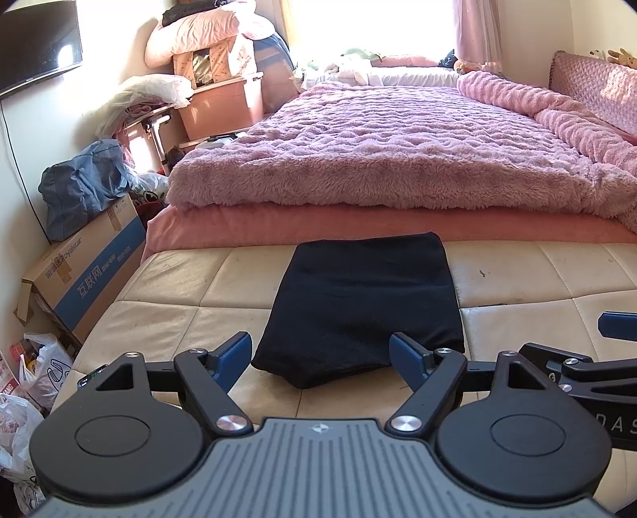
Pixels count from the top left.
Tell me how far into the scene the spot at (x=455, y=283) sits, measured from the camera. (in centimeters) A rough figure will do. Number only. 42
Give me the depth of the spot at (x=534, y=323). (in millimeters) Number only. 332
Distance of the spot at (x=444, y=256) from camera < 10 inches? no
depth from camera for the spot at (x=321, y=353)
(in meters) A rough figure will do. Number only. 0.33
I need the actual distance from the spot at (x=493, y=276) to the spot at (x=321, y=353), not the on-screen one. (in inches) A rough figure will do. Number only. 12
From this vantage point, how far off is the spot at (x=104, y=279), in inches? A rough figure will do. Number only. 41
